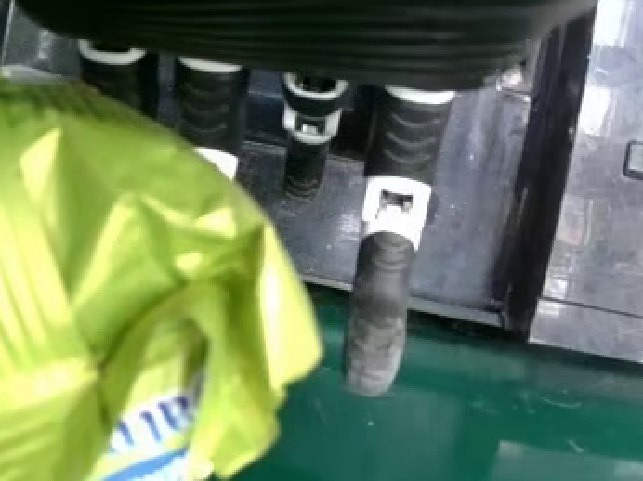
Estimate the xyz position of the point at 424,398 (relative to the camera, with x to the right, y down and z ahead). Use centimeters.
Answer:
(2.5, 3.8, 16.1)

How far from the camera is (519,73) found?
0.192 m

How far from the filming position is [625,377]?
7.27 inches

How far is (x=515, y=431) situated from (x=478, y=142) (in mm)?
86

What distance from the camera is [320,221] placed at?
205 mm

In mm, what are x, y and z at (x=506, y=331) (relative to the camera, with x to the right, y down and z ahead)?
(55, 27, 197)

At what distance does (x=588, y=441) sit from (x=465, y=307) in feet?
0.202

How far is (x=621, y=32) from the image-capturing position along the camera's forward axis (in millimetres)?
159

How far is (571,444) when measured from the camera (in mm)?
149

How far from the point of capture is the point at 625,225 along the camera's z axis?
0.545 ft

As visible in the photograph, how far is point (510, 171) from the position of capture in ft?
0.646

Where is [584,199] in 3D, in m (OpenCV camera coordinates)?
(0.067, -0.010, 0.167)

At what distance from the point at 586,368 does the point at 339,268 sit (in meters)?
0.079

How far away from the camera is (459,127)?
0.647ft

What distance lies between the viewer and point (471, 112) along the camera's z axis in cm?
19.6
